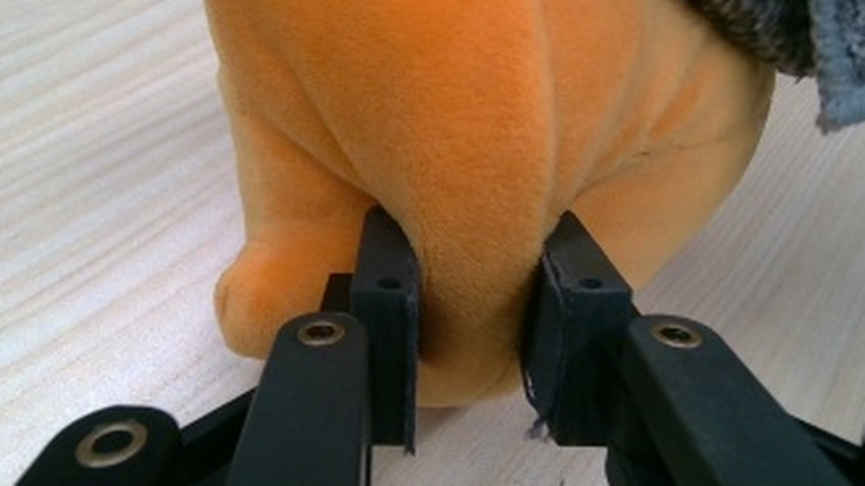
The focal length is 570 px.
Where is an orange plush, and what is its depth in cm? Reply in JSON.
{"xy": [477, 80], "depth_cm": 7.1}
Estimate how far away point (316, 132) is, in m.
0.084
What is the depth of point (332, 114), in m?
0.078
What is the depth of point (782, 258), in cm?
18.4
